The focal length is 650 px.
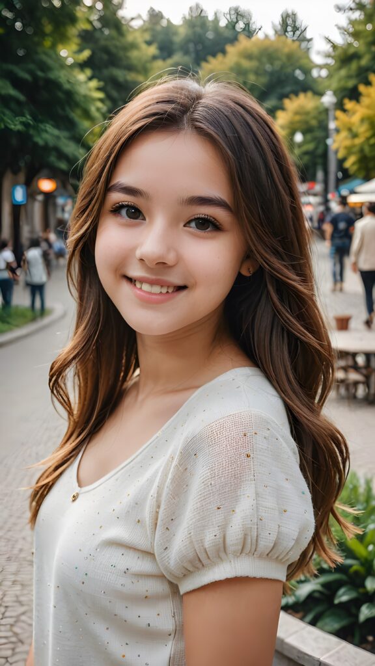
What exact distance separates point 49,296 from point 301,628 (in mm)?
13022

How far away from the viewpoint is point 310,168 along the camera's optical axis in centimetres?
2456

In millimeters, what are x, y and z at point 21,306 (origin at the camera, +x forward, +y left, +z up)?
(12000, 3081, 500)

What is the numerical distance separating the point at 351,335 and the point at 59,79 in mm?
4906

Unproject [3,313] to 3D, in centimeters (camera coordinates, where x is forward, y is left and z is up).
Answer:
(825, 234, 24)

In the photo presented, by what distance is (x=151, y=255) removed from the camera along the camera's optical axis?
3.20ft

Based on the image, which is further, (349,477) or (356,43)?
(349,477)

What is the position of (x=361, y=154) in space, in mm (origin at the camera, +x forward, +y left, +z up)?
(8398, -2249, 2317)

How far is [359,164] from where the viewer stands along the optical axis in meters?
8.62

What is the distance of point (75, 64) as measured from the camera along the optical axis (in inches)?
278

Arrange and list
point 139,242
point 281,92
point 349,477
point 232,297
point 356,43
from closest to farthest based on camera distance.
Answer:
point 139,242 < point 232,297 < point 356,43 < point 281,92 < point 349,477

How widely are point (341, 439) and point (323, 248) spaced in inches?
1023

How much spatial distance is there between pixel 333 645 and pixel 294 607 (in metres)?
0.48

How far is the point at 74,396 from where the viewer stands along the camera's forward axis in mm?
1574

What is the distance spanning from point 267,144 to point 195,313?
31cm

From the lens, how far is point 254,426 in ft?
2.97

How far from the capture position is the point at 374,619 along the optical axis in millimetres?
2252

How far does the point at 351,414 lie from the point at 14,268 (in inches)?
182

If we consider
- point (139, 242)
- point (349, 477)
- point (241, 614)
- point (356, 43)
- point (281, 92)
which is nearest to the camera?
point (241, 614)

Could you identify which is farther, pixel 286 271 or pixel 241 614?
pixel 286 271

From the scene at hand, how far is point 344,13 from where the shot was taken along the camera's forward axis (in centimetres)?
125

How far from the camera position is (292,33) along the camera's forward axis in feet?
3.41

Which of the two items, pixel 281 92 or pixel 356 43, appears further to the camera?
pixel 281 92
